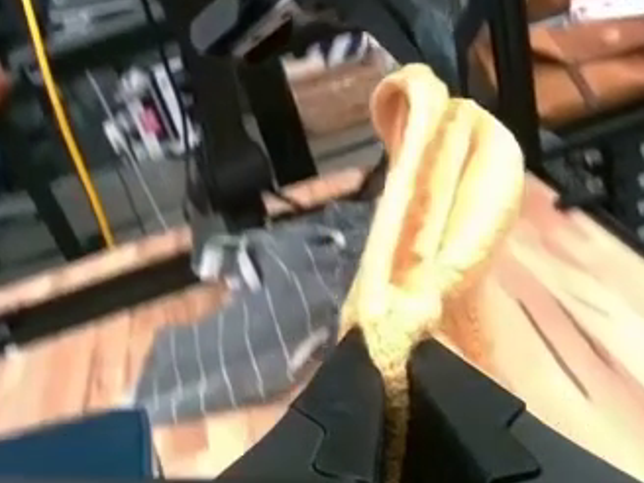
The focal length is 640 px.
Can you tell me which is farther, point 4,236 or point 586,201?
point 4,236

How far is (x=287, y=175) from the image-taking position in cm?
118.3

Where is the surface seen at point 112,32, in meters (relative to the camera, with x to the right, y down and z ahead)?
(-0.308, -0.308, 0.933)

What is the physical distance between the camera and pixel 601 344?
553 millimetres

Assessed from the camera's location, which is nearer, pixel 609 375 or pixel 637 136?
pixel 609 375

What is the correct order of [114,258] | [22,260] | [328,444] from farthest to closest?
[22,260]
[114,258]
[328,444]

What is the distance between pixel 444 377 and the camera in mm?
84

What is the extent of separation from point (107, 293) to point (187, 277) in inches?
4.78

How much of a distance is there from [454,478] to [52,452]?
0.44 metres

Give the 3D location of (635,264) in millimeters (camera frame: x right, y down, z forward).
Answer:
(308, 22, 628)

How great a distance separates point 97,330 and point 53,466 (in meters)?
0.38

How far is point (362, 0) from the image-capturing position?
0.28 m

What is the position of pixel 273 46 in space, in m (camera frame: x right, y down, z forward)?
(-0.024, -0.098, 0.319)

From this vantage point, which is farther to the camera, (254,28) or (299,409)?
(254,28)

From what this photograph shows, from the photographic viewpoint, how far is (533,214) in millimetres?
748

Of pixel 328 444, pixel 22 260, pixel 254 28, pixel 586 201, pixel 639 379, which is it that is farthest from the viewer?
pixel 22 260

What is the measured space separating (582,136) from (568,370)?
382mm

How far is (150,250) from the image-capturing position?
0.93 metres

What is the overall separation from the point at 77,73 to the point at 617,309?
809 mm

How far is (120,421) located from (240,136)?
1.156 ft

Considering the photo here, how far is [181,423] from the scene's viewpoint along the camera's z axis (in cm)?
59.8

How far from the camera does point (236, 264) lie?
2.335ft

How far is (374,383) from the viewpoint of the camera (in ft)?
0.27
